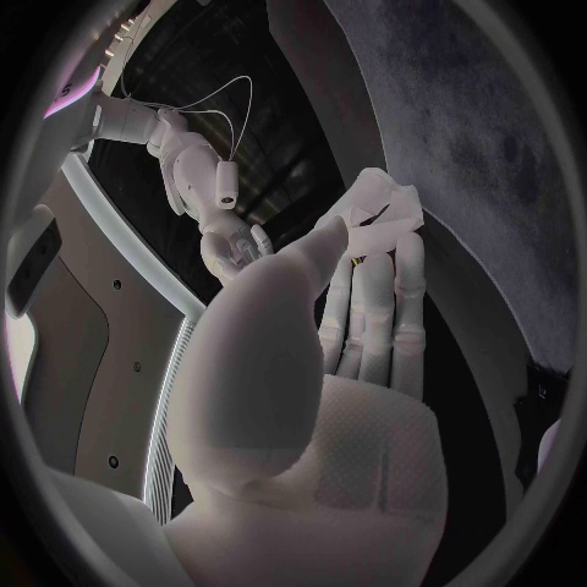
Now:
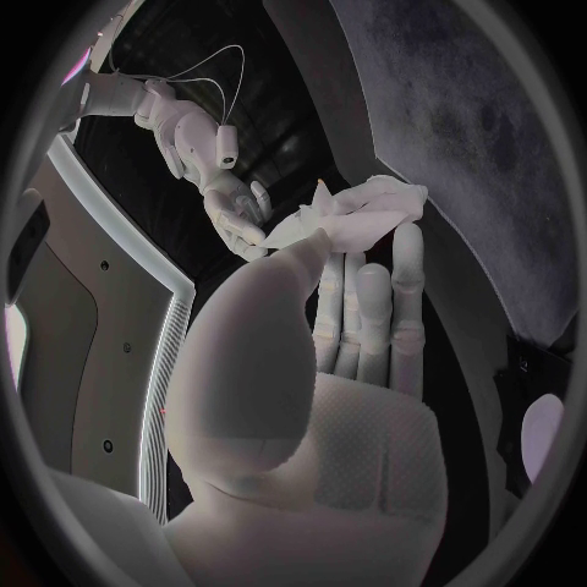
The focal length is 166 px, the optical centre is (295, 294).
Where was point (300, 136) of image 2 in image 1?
[308, 162]
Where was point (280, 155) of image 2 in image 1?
[290, 181]
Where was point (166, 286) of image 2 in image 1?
[178, 308]
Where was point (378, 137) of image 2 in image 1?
[392, 164]
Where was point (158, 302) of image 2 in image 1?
[170, 324]
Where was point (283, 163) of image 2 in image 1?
[292, 188]
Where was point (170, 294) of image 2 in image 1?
[182, 316]
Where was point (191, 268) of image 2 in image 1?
[203, 291]
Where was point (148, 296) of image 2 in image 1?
[160, 317]
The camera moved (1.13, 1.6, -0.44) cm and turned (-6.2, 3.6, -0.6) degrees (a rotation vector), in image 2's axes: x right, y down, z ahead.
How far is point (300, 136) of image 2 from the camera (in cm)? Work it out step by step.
In image 1: (308, 162)
Lens distortion: too large to triangulate
Depth by eye ≈ 82.3 cm
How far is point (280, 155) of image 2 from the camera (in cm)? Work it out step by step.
In image 1: (290, 181)
Lens distortion: too large to triangulate
Depth by eye ≈ 90.7 cm
